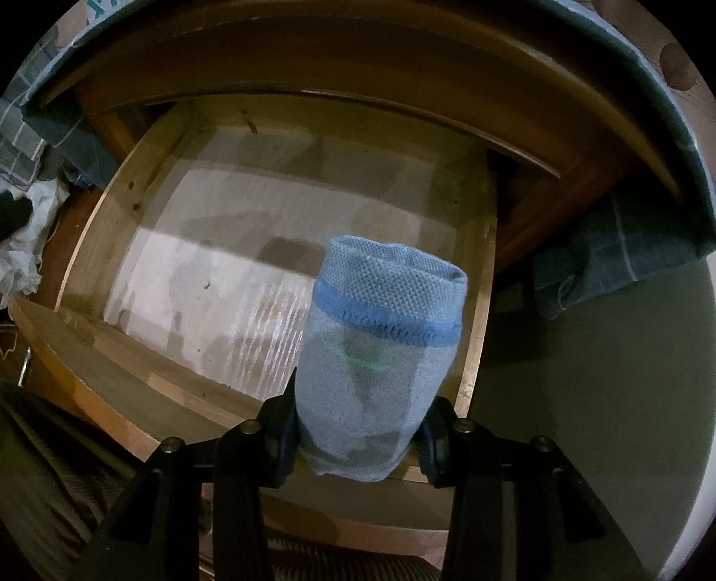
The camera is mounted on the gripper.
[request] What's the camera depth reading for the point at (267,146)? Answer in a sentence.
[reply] The camera sees the point at (267,146) at a depth of 26.4 cm.
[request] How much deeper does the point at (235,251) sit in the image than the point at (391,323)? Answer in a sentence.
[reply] Relative to the camera, the point at (235,251) is deeper than the point at (391,323) by 16.5 cm.
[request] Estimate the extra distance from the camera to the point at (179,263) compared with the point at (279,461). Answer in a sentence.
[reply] The front-to-back separation from the point at (279,461) back to the point at (179,263) is 15.8 cm.
